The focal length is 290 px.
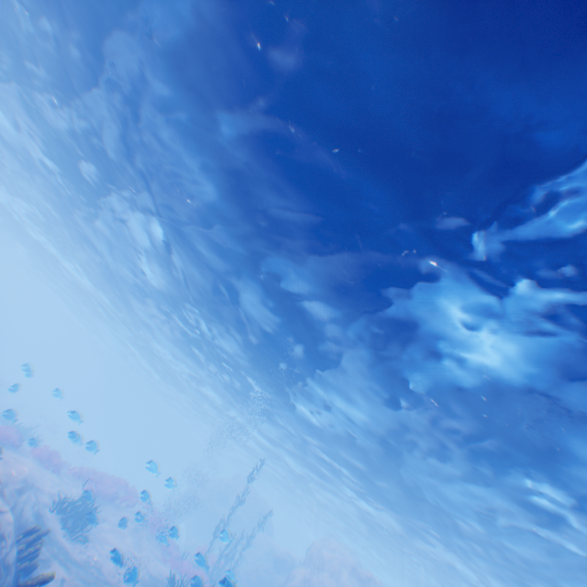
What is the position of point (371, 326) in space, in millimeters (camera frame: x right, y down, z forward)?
(2888, 1248, 10938)

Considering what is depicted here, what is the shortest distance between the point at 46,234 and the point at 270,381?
27.8 meters

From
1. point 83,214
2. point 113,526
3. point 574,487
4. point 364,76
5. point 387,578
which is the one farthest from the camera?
point 387,578

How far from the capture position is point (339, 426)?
18.3 metres

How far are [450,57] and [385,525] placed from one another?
3309cm

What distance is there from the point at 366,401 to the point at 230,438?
36.2m

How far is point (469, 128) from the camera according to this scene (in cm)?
575

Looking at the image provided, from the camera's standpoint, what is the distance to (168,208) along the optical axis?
13703 millimetres

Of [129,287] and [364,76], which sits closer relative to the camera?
[364,76]

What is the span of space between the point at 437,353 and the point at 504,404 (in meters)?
2.62

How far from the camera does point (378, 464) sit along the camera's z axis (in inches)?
734

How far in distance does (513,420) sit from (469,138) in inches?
364

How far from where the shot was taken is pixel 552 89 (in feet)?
15.8

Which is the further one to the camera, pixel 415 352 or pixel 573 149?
pixel 415 352

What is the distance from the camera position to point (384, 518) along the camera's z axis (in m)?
25.2

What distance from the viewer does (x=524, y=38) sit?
4.67 meters

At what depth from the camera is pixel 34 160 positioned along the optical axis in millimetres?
19141

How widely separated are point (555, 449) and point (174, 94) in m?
16.8

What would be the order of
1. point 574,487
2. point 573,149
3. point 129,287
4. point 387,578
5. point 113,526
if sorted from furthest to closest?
point 387,578 > point 129,287 > point 113,526 > point 574,487 > point 573,149

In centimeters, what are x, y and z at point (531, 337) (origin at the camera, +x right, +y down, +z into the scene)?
(623, 114, 768)

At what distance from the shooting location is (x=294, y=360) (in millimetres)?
16156

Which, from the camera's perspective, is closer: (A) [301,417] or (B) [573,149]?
(B) [573,149]

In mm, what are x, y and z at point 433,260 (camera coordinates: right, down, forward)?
(3762, -876, 7895)
